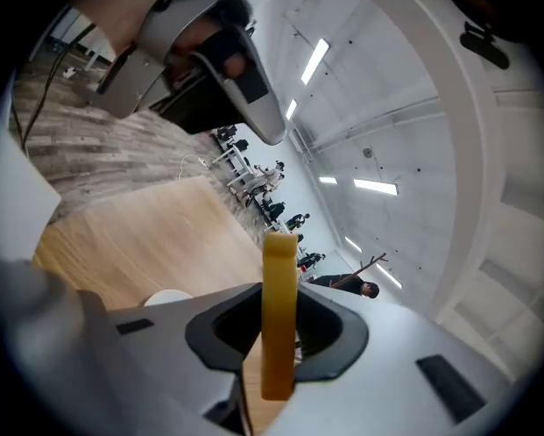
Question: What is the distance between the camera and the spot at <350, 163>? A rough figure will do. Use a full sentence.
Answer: Measured from the camera, the spot at <350, 163> is 3.8 m away.

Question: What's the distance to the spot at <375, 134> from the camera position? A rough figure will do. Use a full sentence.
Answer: The spot at <375, 134> lies at roughly 2.2 m from the camera.

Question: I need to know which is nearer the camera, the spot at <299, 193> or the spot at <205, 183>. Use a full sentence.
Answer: The spot at <299, 193> and the spot at <205, 183> differ in depth, and the closer of them is the spot at <205, 183>.

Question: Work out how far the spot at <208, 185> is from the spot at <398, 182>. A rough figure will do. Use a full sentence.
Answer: The segment joining the spot at <208, 185> and the spot at <398, 182> has a length of 3.8 m.

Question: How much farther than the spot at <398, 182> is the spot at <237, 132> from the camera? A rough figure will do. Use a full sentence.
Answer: The depth gap between the spot at <398, 182> and the farther spot at <237, 132> is 2.9 m.

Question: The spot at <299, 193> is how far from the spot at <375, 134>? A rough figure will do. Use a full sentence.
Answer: The spot at <375, 134> and the spot at <299, 193> sit about 4.1 m from each other.

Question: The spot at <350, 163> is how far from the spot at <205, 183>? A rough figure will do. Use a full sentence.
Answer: Going straight from the spot at <205, 183> to the spot at <350, 163> covers 4.6 m.

